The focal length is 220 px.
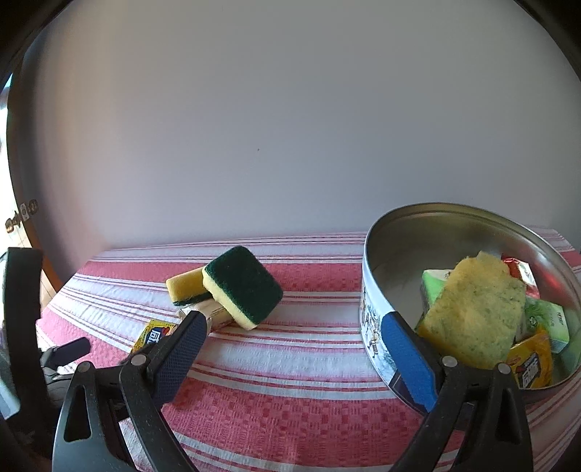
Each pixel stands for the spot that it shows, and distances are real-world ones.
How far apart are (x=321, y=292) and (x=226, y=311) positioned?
0.397 feet

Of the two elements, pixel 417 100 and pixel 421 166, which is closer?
pixel 417 100

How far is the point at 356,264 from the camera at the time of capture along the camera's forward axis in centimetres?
32.1

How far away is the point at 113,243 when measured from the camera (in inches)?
16.72

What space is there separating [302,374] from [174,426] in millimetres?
136

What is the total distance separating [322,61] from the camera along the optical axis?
233 millimetres

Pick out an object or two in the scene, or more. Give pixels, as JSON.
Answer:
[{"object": "tin", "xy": [417, 232]}]

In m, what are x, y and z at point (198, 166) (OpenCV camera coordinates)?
(-0.159, -0.142, 0.334)

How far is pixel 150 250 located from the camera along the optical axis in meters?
0.427

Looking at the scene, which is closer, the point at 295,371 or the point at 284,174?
the point at 295,371

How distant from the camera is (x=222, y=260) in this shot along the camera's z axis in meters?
0.203

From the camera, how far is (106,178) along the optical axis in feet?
1.113

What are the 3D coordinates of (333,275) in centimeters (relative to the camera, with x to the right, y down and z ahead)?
(5.6, 3.3, 30.5)

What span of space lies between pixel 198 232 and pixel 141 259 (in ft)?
0.522

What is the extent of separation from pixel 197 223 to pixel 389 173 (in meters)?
0.349

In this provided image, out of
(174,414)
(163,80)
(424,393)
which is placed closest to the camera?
(424,393)

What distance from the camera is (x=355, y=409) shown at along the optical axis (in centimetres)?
14.2

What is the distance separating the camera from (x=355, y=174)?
0.332 m
